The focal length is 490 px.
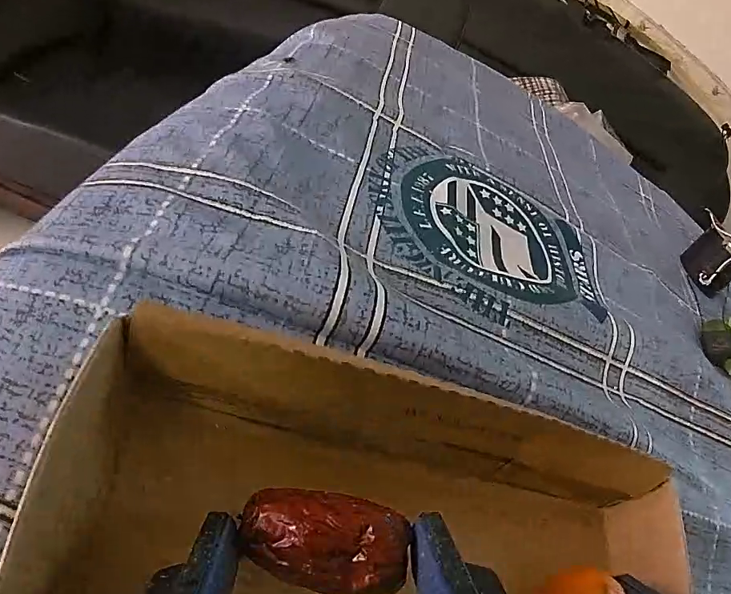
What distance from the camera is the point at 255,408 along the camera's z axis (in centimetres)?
13.1

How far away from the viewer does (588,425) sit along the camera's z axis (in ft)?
0.673

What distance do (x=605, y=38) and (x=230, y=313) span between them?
4.227 ft

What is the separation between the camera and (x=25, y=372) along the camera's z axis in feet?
0.381

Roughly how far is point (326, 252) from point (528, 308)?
4.43 inches

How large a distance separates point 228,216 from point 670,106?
1312mm

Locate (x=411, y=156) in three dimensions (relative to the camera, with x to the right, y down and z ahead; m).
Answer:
(0.029, -0.086, 0.292)

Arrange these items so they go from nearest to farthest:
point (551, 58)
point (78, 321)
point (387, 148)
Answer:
point (78, 321) → point (387, 148) → point (551, 58)

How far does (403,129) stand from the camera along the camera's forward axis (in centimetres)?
31.0

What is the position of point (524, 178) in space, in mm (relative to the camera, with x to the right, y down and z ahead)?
(118, -92, 349)

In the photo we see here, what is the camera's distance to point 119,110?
2.667ft

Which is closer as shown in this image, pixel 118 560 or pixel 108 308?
pixel 118 560

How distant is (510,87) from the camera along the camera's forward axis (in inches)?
18.90

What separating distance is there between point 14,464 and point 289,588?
0.268 ft

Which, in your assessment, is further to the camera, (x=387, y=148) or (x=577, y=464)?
(x=387, y=148)

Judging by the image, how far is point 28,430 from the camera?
10.6cm

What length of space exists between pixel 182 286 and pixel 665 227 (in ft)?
1.624

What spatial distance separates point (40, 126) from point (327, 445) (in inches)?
35.44

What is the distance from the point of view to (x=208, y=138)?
21.7cm

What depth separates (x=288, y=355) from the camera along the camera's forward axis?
0.396ft

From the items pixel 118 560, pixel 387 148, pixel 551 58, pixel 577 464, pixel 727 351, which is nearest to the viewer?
pixel 118 560

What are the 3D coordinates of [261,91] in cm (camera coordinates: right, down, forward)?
(-5.7, -12.1, 26.5)
